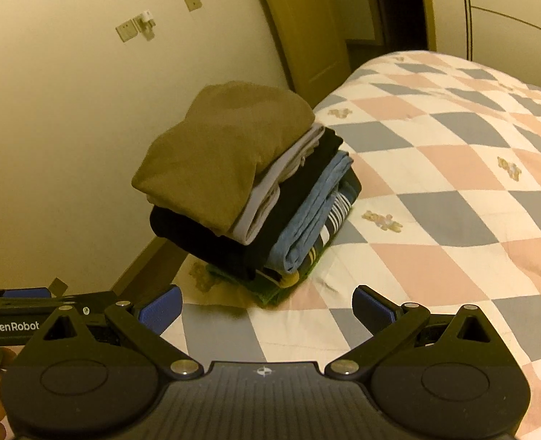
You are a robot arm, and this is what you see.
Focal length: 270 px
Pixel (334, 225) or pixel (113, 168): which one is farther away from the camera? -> Pixel (113, 168).
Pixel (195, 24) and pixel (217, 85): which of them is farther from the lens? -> Pixel (195, 24).
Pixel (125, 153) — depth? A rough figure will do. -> 1.10 m.
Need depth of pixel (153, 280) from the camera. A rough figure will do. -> 1.31 m.
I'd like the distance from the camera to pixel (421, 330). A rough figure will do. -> 0.07 m.
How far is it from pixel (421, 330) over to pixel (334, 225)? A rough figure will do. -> 0.38 m.
